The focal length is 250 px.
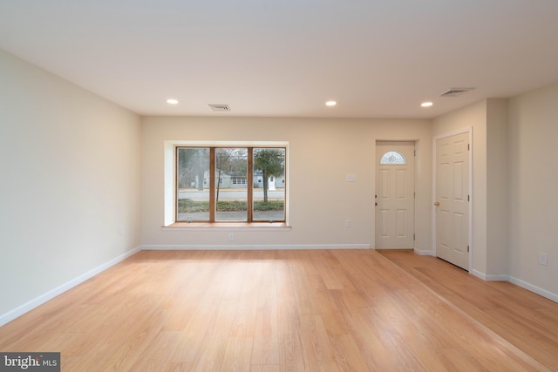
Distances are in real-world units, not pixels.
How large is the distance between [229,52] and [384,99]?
2.32 metres

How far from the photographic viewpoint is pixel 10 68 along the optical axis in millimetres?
2258

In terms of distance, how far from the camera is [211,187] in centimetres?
493

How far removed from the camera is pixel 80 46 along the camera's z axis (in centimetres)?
215

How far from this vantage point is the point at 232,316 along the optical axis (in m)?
2.31

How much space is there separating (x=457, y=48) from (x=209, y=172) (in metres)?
4.15

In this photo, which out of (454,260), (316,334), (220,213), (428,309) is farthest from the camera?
(220,213)

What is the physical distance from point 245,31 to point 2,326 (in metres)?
3.24

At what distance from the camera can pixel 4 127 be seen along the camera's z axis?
87.0 inches

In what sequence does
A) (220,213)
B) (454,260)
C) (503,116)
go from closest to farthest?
(503,116), (454,260), (220,213)

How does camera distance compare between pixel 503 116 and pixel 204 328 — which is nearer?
pixel 204 328

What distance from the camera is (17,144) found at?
2.31 metres

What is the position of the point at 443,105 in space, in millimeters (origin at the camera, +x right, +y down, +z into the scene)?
(2517, -1229, 3770)

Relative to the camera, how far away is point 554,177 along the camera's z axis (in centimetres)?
288

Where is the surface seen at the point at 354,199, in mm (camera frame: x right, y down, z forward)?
(1403, 260, 4578)

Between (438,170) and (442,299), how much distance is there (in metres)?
2.55

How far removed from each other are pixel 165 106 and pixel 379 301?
13.1ft

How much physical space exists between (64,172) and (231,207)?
2.68 m

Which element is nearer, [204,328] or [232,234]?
[204,328]

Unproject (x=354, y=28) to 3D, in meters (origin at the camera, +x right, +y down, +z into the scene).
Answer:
(0.57, -1.20, 1.87)

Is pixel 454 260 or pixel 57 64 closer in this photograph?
pixel 57 64

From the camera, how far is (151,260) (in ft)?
12.9

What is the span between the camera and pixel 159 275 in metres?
3.31
